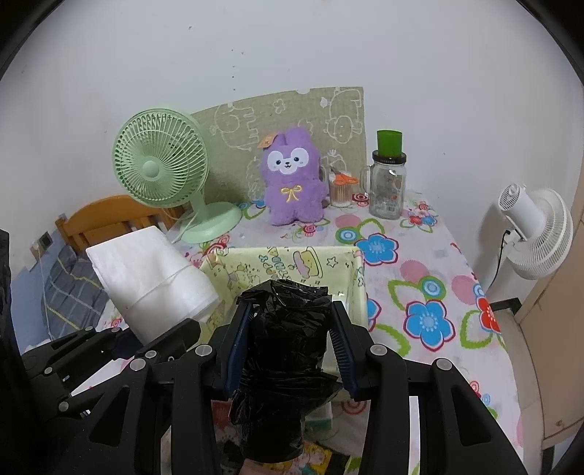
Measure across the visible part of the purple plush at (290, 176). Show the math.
Real size: about 12.1 cm
Edge pixels: (264, 181), (318, 172)
Size in pixels = sqrt((318 - 264)^2 + (181 - 172)^2) = 55 px
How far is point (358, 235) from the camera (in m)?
0.437
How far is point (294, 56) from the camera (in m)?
0.374
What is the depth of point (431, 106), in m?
0.394
